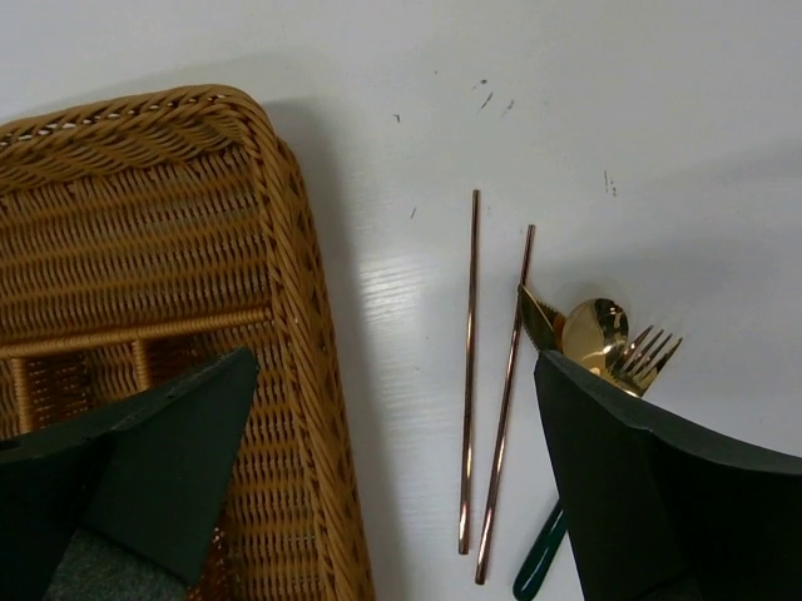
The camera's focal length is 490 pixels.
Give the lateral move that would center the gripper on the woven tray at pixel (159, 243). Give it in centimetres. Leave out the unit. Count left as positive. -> +16.4
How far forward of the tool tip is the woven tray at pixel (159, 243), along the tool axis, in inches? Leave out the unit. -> 6.1
